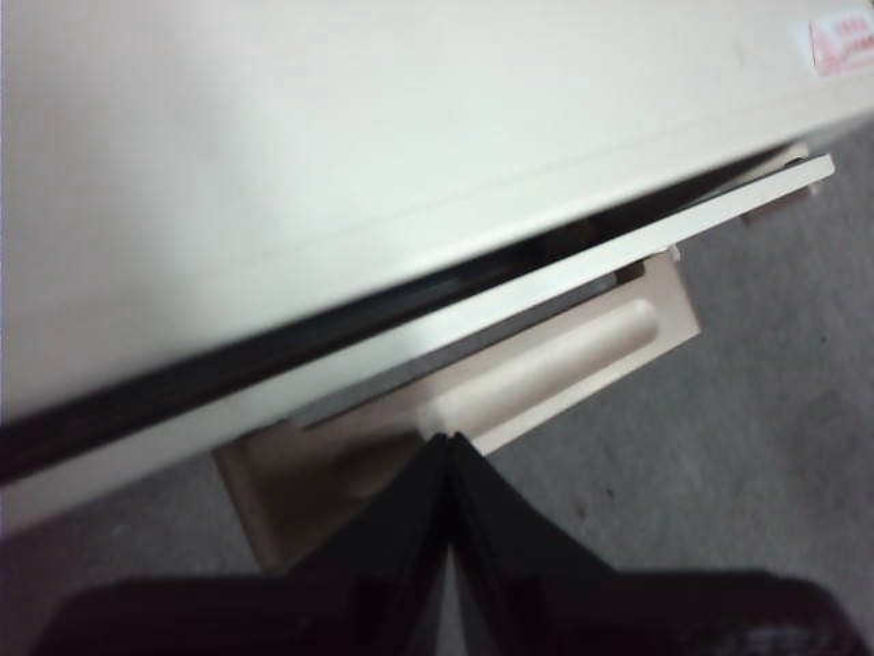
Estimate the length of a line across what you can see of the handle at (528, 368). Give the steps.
Physical span ≈ 10.9 cm
Opposite edges: (239, 513), (685, 290)
Span in pixels = √((685 - 239)² + (513 - 290)²) = 499 px
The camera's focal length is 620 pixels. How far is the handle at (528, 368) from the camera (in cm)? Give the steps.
Depth = focal length · physical span / span in pixels = 620 · 10.9 / 499 = 13.5 cm
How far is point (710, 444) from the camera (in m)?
0.411
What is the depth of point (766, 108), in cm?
13.7
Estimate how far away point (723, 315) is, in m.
0.445
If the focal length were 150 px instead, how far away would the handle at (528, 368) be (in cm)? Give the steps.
Depth = focal length · physical span / span in pixels = 150 · 10.9 / 499 = 3.3 cm
